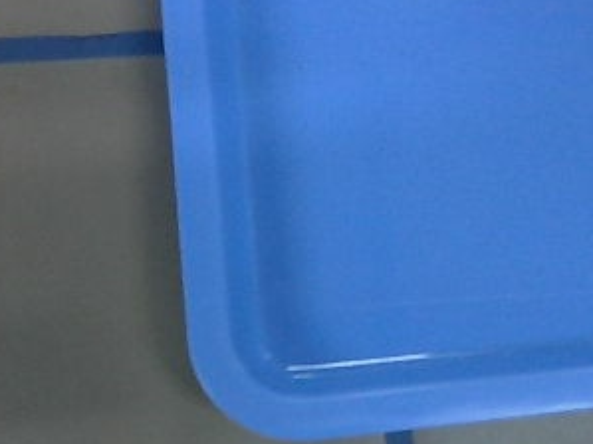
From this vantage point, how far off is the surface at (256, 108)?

Close to 34.9cm.

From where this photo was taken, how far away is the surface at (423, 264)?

That's 34.0cm.

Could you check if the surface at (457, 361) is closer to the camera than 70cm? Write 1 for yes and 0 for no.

1

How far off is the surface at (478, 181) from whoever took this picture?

It's roughly 34.8cm from the lens.

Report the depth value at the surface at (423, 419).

Around 30.8cm.

